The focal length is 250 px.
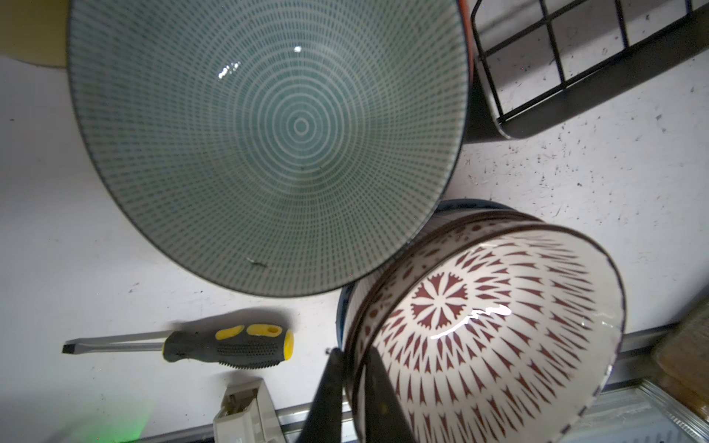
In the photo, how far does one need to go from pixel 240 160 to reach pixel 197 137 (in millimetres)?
18

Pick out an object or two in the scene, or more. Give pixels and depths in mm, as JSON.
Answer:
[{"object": "maroon-patterned bowl", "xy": [479, 326], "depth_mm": 148}, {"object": "desk", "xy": [76, 249], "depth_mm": 160}]

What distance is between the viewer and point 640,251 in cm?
18.9

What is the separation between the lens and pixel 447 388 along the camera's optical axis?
0.141m

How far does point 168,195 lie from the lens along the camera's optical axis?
88 millimetres

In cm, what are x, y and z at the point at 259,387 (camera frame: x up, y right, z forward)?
(-12.0, -7.0, 18.6)

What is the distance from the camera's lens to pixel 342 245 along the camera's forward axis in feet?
0.304

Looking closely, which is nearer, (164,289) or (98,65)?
(98,65)

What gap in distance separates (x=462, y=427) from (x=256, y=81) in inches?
7.29

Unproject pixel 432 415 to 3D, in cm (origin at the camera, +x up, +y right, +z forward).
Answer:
(-9.9, 4.2, 13.3)

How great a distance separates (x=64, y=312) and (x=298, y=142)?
0.201 metres

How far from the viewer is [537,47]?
149 mm

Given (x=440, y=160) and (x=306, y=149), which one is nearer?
(x=440, y=160)

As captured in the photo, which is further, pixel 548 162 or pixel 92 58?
pixel 548 162

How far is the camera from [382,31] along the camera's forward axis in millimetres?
86

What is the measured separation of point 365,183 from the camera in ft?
0.346

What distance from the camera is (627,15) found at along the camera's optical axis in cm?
14.8
